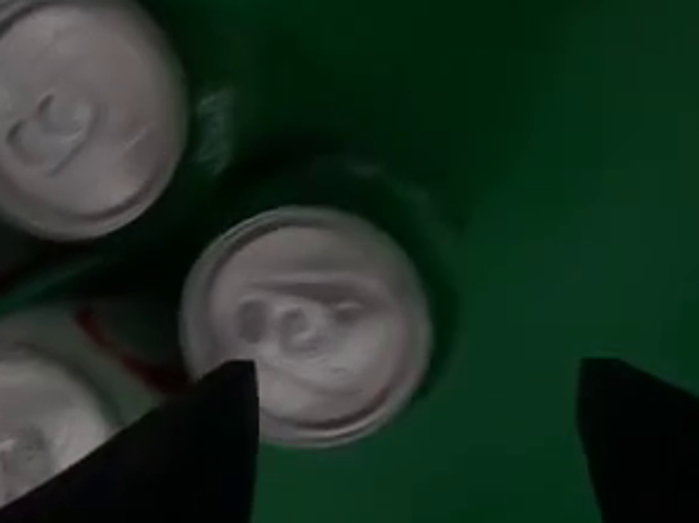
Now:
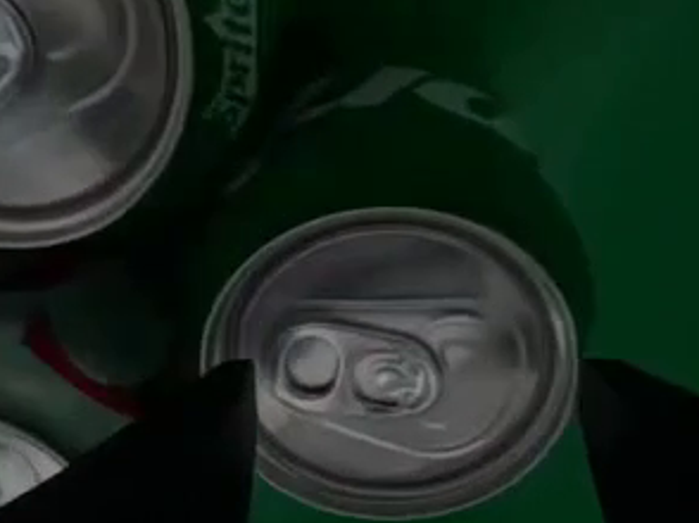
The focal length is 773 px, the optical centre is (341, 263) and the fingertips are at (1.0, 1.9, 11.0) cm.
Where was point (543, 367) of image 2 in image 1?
[405, 322]
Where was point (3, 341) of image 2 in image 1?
[64, 320]
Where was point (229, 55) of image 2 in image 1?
[211, 128]
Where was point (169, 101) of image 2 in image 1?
[172, 148]
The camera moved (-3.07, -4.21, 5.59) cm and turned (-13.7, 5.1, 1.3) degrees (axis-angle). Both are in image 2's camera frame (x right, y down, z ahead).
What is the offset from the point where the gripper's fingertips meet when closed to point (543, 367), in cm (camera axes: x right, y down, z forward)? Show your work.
Match in image 1: (405, 322)
Lens distortion: small
Without the rotation = (405, 322) rotated by (13.7, -5.1, -1.3) degrees = (335, 135)
Disparity in y = 135 - 367 = -232 px
Pixels from centre = 135 - 263 = -128 px
Depth = (focal length * move down - pixels from centre * move ahead) / disparity = (773 * (-4.21) - (-128) * 5.59) / (-232) = (-3254.33 - (-715.52)) / (-232) = -2538.81 / (-232) = 10.9 cm
Right of the camera = (x - centre x) * depth / focal length = (543 - 341) * 10.9 / 773 = 2.8 cm
Down from the camera = (y - centre y) * depth / focal length = (367 - 263) * 10.9 / 773 = 1.5 cm
From the fingertips = (right, down, depth) - fingertips = (2.8, 1.5, 10.9) - (1.0, 1.9, 11.0) = (1.8, -0.4, -0.1) cm
If I closed now, would that point be between the fingertips? yes
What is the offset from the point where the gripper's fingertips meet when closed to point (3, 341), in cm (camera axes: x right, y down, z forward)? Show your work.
Match in image 1: (64, 320)
Lens distortion: small
Without the rotation = (64, 320) rotated by (13.7, -5.1, -1.3) degrees = (-21, 140)
Disparity in y = 140 - 341 = -201 px
Pixels from centre = 140 - 263 = -123 px
Depth = (focal length * move down - pixels from centre * move ahead) / disparity = (773 * (-4.21) - (-123) * 5.59) / (-201) = (-3254.33 - (-687.57)) / (-201) = -2566.76 / (-201) = 12.8 cm
Right of the camera = (x - centre x) * depth / focal length = (3 - 341) * 12.8 / 773 = -5.6 cm
Down from the camera = (y - centre y) * depth / focal length = (341 - 263) * 12.8 / 773 = 1.3 cm
From the fingertips = (right, down, depth) - fingertips = (-5.6, 1.3, 12.8) - (1.0, 1.9, 11.0) = (-6.6, -0.6, 1.8) cm
If I closed now, would that point be between the fingertips? no
